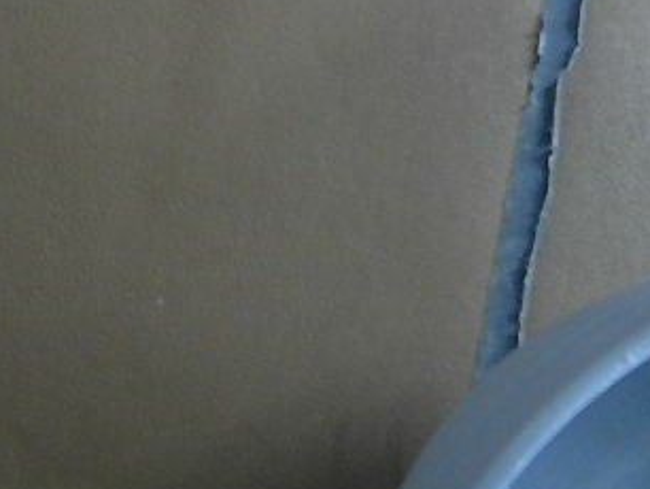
Query: Straight-line distance, the spot at pixel (219, 18) to the spot at pixel (642, 32), in centimeters? A rough figure will do. Digits only.
Result: 9
Query: Based on this photo, what's the distance between the spot at pixel (52, 324) and the spot at pixel (226, 60), in centimeters? A rough figure will do. Digits only.
Result: 6
Query: Is the spot at pixel (642, 32) less than 8.8cm away from where the picture was taken? True or false?
Result: false
Query: What's the depth to the spot at pixel (52, 324), in centimeters? A rough figure will do. Digits only.
Result: 17
Query: Depth reading at the spot at pixel (226, 60), in centimeters? A rough figure will do. Digits only.
Result: 18
Query: The spot at pixel (440, 381) to the spot at pixel (37, 356), how far, in centimeters? A rough figure will do. Digits only.
Result: 8
Query: From the viewpoint of this shot, is the spot at pixel (440, 381) under 10cm away? True or false?
Result: false
